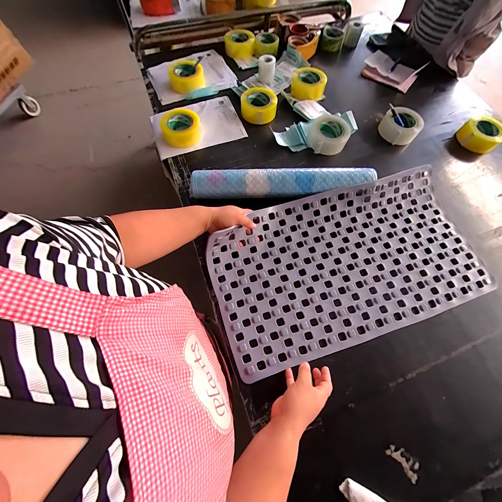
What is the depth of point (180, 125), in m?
0.677
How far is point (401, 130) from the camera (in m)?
0.707
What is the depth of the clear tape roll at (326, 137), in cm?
70.3
